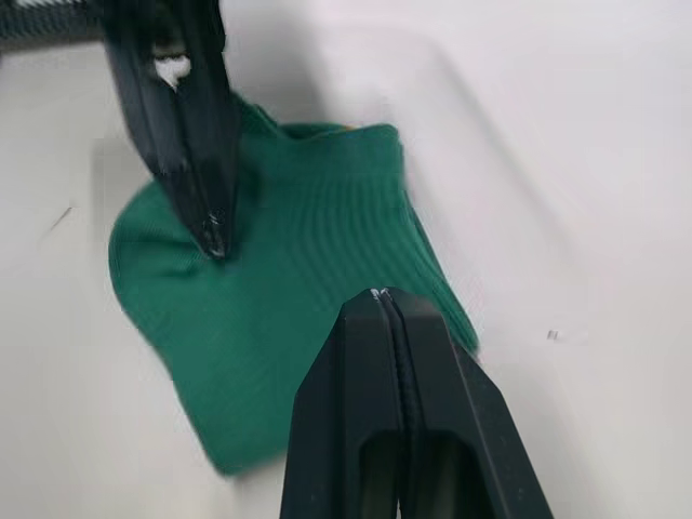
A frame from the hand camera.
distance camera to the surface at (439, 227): 15.6 cm
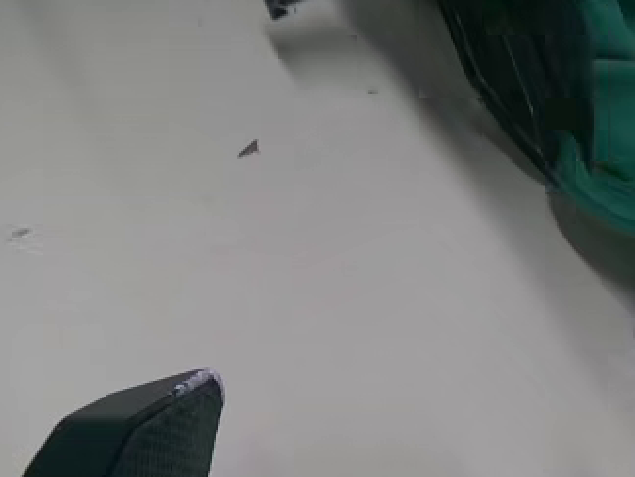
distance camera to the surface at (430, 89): 23.7 cm
